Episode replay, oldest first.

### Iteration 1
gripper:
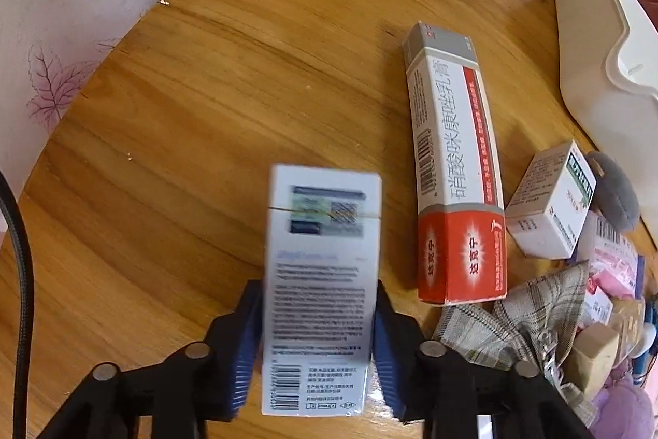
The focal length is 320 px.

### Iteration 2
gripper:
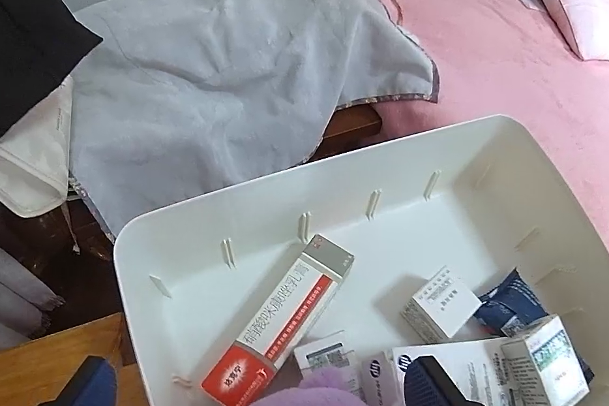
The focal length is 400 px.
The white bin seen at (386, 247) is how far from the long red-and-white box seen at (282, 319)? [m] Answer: ~0.108 metres.
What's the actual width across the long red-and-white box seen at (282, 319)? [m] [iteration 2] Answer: ~0.032 metres.
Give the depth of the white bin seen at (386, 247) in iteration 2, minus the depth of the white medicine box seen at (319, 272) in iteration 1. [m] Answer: 0.188 metres.
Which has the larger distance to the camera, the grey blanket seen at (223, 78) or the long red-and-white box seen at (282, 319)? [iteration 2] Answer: The grey blanket.
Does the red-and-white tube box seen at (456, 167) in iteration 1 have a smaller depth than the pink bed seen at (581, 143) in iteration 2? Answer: Yes.
